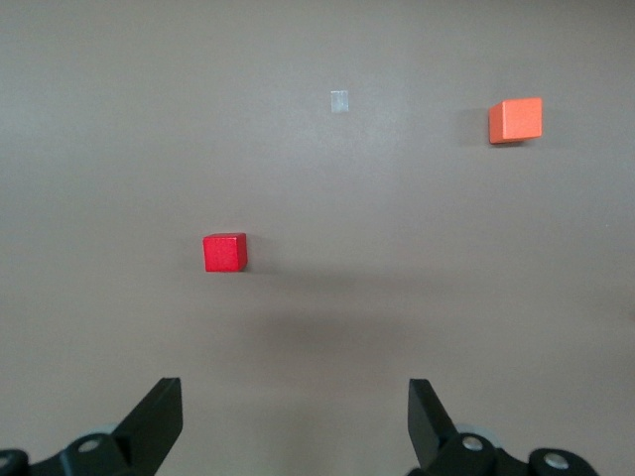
- distance the red block at [224, 253] and the orange-red cube at [516, 120]
(Unit: mm)
= 430
- 30 millimeters wide hole, the red block pass or not
= no
- What's the distance from my viewpoint to the orange-red cube, in mm?
= 502
